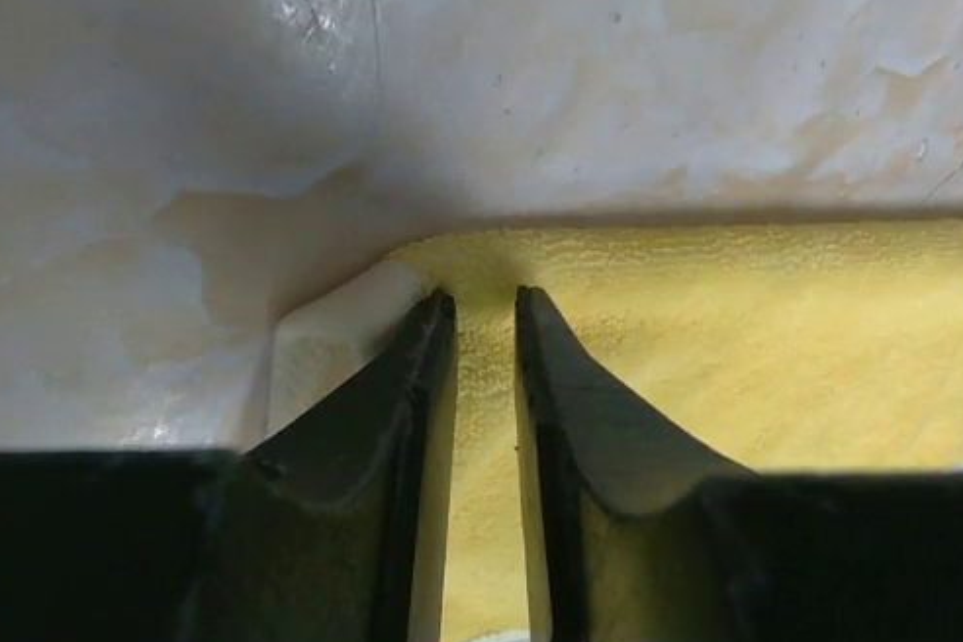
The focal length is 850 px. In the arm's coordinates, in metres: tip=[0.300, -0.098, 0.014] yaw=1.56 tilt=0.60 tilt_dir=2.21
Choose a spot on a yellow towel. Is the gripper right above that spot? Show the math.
Yellow towel: at (868, 345)
Spot straight below the gripper: (477, 304)
Error right in the picture ≈ 0.132 m
Error up in the picture ≈ -0.066 m
Picture right, in the arm's axes = (cos(yaw), sin(yaw)) = (cos(1.56), sin(1.56)) = (0.011, 1.000)
Picture up, in the arm's axes = (-sin(yaw), cos(yaw)) = (-1.000, 0.011)
Move = error right × picture right + error up × picture up = 0.132 × (0.011, 1.000) + (-0.066) × (-1.000, 0.011) = (0.067, 0.131) m
New position = tip + move = (0.300, -0.098) + (0.067, 0.131) = (0.367, 0.033) m
Distance to move = √(0.067² + 0.131²) = 0.147 m
Lined up (within 0.02 m)? 0.147 ≥ 0.02, so no
